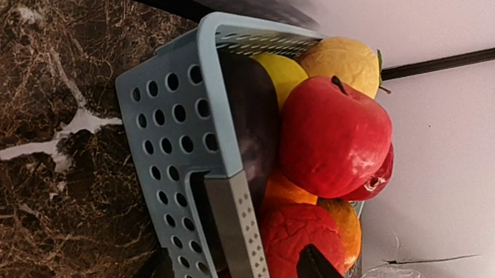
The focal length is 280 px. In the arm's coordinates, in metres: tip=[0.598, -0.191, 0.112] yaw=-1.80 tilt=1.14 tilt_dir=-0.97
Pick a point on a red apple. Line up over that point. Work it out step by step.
Red apple: at (334, 136)
Where the gripper would land: (108, 234)
Offset right in the picture ≈ 0.059 m
Offset up in the picture ≈ 0.053 m
Picture right, in the arm's axes = (cos(yaw), sin(yaw)) = (cos(-1.80), sin(-1.80)) = (-0.227, -0.974)
Picture up, in the arm's axes = (-sin(yaw), cos(yaw)) = (0.974, -0.227)
Move = offset right × picture right + offset up × picture up = 0.059 × (-0.227, -0.974) + 0.053 × (0.974, -0.227) = (0.038, -0.069) m
New position = tip + move = (0.598, -0.191) + (0.038, -0.069) = (0.636, -0.260) m
Distance to move = √(0.038² + (-0.069)²) = 0.079 m
Lined up already (within 0.02 m)? 0.079 ≥ 0.02, so no
